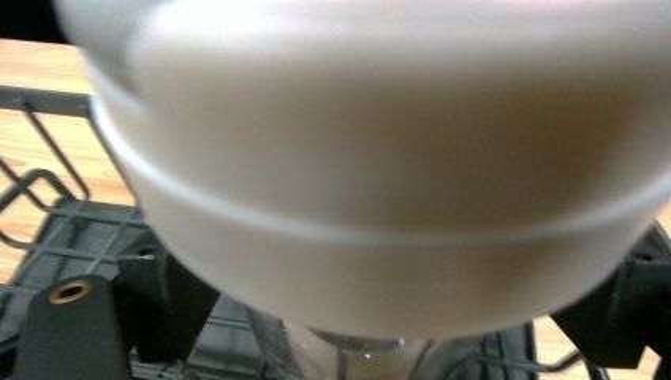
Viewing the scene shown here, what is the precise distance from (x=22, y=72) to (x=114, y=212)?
317 mm

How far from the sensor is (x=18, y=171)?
9.81 inches

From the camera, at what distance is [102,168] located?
0.830ft

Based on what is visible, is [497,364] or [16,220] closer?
[497,364]

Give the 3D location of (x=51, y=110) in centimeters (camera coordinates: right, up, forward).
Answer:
(-11.3, 3.2, 13.6)

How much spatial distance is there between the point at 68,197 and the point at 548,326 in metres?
0.255

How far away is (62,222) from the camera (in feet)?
0.558

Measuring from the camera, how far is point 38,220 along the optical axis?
0.216 m

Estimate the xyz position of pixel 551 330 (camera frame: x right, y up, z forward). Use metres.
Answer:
(0.107, -0.070, 0.169)

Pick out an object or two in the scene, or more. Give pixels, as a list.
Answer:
- white cup (380, 182)

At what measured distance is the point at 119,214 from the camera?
173 mm

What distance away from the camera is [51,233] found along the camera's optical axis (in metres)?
0.169

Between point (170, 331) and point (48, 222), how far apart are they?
15.0cm

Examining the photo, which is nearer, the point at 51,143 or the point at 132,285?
the point at 132,285

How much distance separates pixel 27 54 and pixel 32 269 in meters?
0.364

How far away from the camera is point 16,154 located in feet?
0.864

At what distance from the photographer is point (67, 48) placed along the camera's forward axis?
0.402 meters

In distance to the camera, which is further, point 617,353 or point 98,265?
point 98,265
